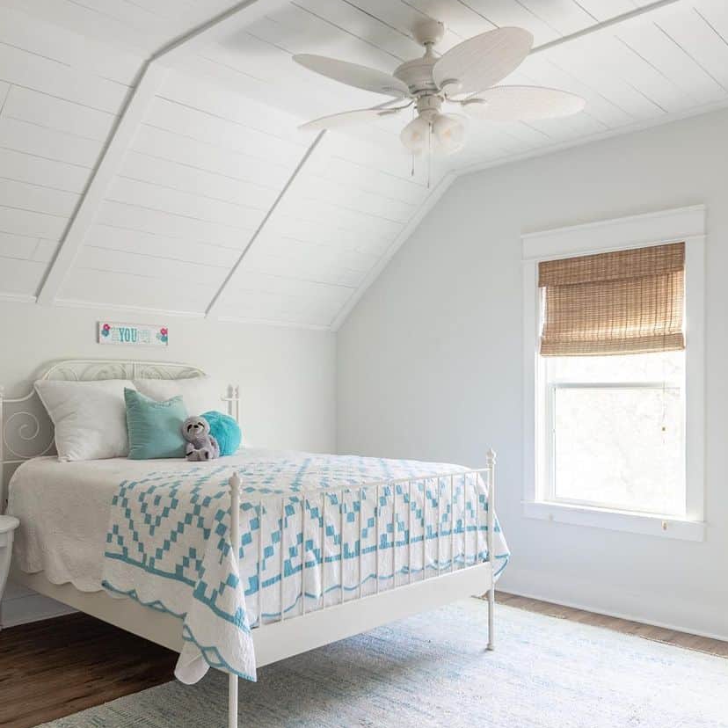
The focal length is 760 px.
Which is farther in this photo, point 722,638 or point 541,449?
point 541,449

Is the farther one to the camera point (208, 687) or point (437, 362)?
point (437, 362)

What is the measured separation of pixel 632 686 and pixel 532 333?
196cm

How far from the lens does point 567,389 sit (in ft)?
13.7

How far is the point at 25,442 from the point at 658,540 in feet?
10.3

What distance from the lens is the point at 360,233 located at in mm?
4741

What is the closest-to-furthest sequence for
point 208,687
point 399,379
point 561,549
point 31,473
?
1. point 208,687
2. point 31,473
3. point 561,549
4. point 399,379

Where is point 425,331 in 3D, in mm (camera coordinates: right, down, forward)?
(394, -209, 4843)

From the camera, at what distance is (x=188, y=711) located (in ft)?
8.79

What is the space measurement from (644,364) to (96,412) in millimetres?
2739

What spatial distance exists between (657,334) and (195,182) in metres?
2.41

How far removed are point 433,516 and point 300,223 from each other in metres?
2.04

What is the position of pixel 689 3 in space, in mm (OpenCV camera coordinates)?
(1130, -1252, 2641)

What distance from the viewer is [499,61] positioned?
238 centimetres

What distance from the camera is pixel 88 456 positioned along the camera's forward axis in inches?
142

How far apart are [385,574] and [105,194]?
2130 millimetres

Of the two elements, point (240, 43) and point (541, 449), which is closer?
point (240, 43)

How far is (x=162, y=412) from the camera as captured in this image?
373cm

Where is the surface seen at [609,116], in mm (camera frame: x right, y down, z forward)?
(1210, -1217, 3749)

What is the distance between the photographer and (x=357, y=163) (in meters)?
4.22

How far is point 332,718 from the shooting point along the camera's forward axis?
2.65 meters

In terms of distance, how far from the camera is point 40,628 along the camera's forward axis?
3.67 metres

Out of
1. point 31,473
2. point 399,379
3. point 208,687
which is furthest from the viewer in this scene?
point 399,379
